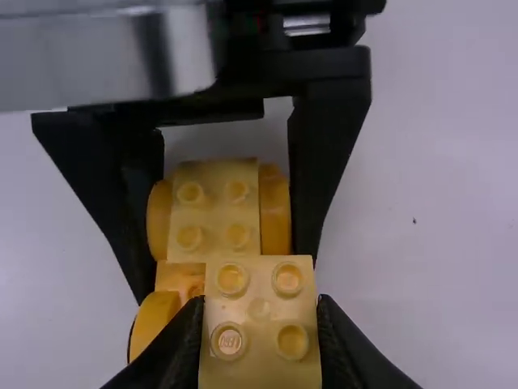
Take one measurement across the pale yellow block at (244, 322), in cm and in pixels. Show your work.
Physical size ≈ 3.1 cm
Endpoints: (203, 322), (316, 322)
Size in the image = 316 - 203 = 113 px
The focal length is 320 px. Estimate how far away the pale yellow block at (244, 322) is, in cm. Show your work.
Distance = focal length · physical size / size in the image = 320 · 3.1 / 113 = 8.8 cm
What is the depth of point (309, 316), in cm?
8.9
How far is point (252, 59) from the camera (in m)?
0.09
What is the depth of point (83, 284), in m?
0.14
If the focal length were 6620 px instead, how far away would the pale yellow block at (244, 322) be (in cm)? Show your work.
Distance = focal length · physical size / size in the image = 6620 · 3.1 / 113 = 181.6 cm
